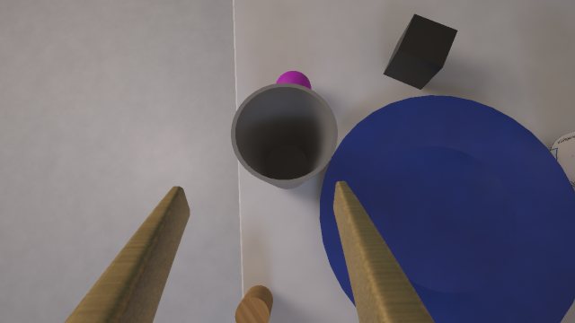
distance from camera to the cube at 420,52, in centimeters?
Roughly 27.2 centimeters.

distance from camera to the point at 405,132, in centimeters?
Roughly 29.2 centimeters.

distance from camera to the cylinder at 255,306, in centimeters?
Roughly 22.4 centimeters.

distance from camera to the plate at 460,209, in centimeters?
Roughly 27.9 centimeters.

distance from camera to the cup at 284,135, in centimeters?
Roughly 27.2 centimeters.

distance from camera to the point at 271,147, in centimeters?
Roughly 28.8 centimeters.

